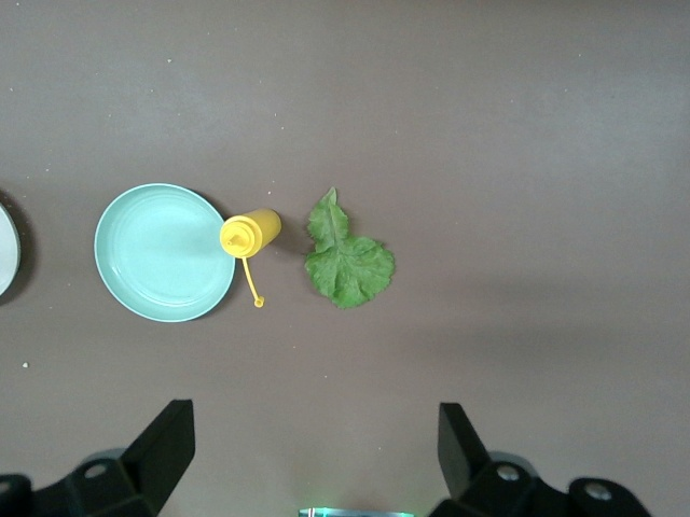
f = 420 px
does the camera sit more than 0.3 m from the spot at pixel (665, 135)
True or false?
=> true
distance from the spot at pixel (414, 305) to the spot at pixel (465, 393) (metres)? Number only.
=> 0.167
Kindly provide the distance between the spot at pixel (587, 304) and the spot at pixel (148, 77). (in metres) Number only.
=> 0.701
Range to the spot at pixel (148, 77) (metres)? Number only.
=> 0.557
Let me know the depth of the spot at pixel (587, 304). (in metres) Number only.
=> 0.616
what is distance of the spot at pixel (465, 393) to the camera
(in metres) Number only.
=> 0.648
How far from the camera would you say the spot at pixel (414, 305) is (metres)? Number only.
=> 0.619
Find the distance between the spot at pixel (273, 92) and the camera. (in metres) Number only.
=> 0.560
